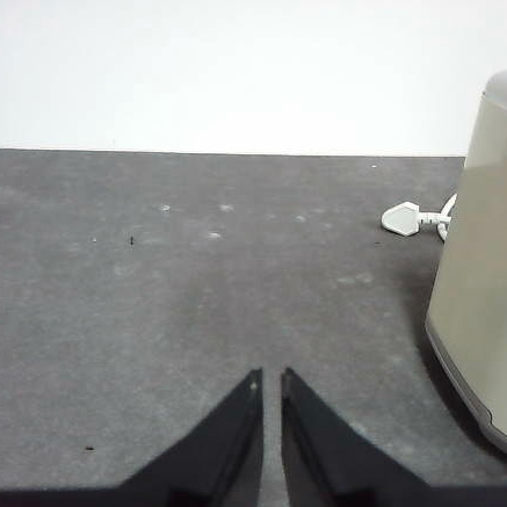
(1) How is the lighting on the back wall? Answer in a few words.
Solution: Very bright, almost washed out
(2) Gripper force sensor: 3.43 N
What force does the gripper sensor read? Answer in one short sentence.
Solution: The gripper force sensor reads 3.43 N.
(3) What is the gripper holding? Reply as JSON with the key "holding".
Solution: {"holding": null}
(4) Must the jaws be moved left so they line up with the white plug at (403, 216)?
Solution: no
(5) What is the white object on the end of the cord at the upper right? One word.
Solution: Plug
